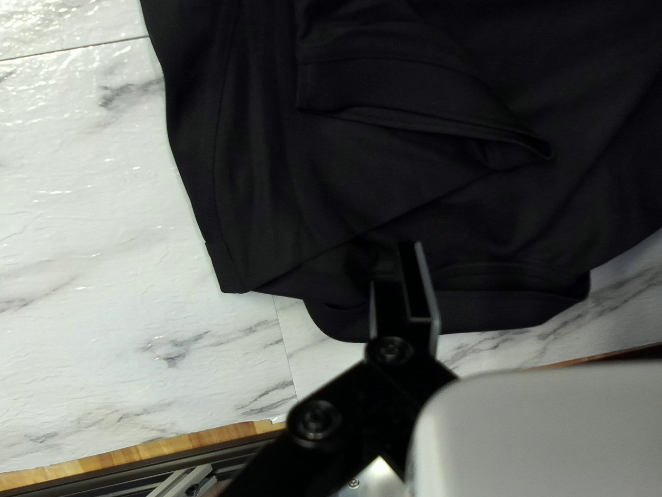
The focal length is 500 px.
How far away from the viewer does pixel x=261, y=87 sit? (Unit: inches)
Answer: about 10.9 in
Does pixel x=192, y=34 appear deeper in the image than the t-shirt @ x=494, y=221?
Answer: no
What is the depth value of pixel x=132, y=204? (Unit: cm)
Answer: about 31.2 cm
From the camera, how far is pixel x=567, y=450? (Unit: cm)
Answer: about 6.6 cm
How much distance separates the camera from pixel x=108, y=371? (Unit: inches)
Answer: about 13.9 in
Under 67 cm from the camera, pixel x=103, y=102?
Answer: yes
